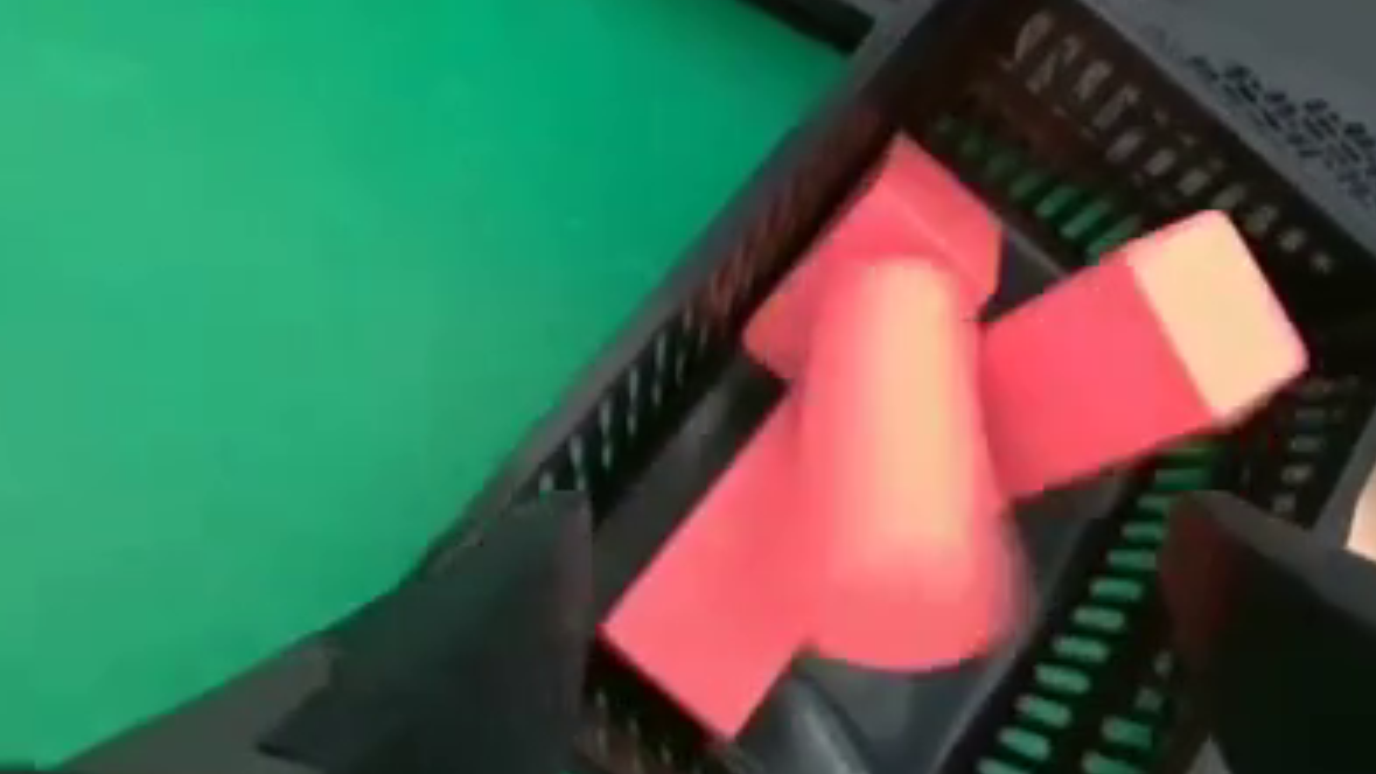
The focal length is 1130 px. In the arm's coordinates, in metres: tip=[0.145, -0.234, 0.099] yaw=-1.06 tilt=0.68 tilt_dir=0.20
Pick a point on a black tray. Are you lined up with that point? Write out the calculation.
Black tray: at (1290, 232)
Spot straight below the gripper: (732, 585)
Offset right in the picture ~ 0.105 m
Offset up in the picture ~ 0.066 m
Picture right, in the arm's axes = (cos(yaw), sin(yaw)) = (cos(-1.06), sin(-1.06)) = (0.489, -0.872)
Picture up, in the arm's axes = (-sin(yaw), cos(yaw)) = (0.872, 0.489)
Move = offset right * picture right + offset up * picture up = 0.105 * (0.489, -0.872) + 0.066 * (0.872, 0.489) = (0.109, -0.059) m
Target = tip + move = (0.145, -0.234) + (0.109, -0.059) = (0.254, -0.293) m
Length of the move = sqrt(0.109**2 + (-0.059)**2) = 0.124 m
Lined up (within 0.02 m)? 0.124 >= 0.02, so no
